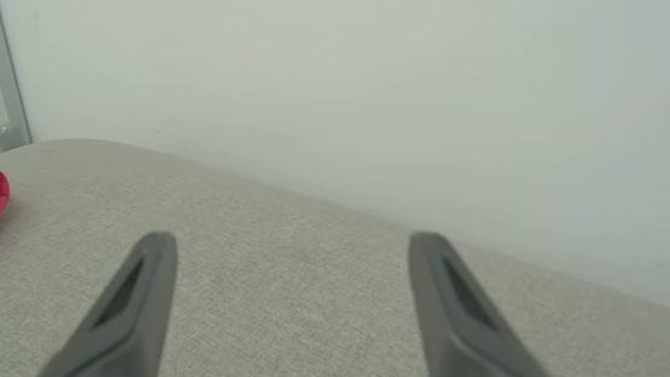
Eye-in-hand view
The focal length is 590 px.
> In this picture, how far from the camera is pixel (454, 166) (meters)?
0.616
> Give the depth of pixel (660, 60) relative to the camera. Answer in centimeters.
49.1
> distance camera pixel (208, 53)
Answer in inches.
28.7
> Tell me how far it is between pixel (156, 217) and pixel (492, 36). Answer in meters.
0.340
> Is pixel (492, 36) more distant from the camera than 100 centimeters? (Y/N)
N
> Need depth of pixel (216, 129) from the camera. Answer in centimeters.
76.9
